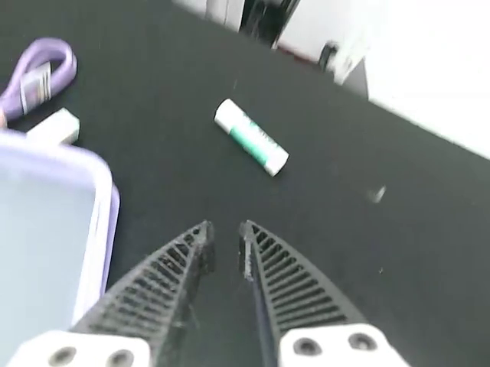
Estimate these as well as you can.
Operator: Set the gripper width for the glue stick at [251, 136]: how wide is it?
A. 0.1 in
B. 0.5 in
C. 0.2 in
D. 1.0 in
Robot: D
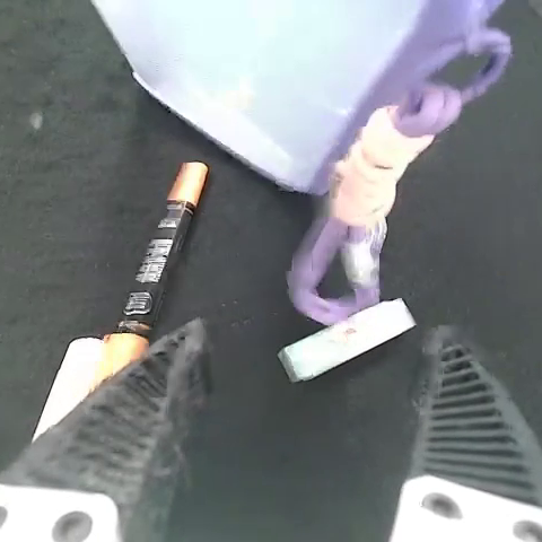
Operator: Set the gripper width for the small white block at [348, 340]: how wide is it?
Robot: 0.7 in
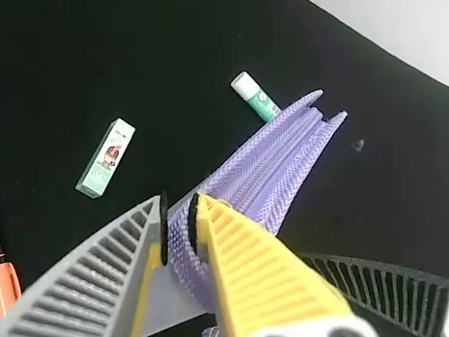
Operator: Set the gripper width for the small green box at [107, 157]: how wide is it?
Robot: 0.8 in
